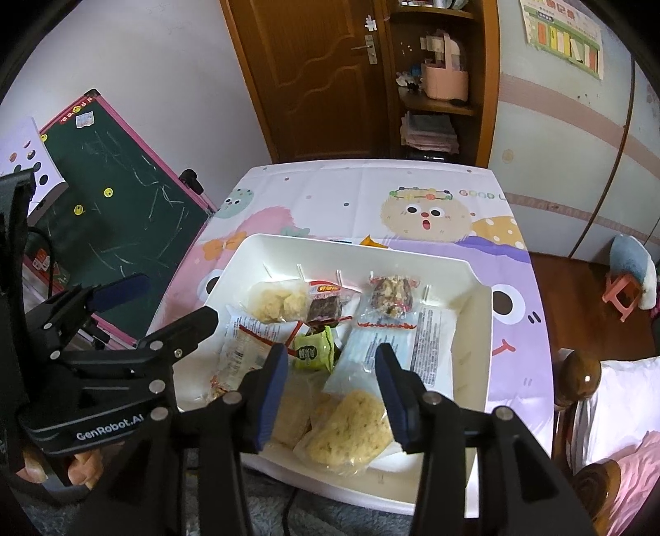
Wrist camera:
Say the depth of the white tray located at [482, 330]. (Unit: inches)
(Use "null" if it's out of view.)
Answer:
8.4 inches
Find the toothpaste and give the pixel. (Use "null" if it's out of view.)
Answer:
null
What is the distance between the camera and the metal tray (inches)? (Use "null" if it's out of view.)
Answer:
null
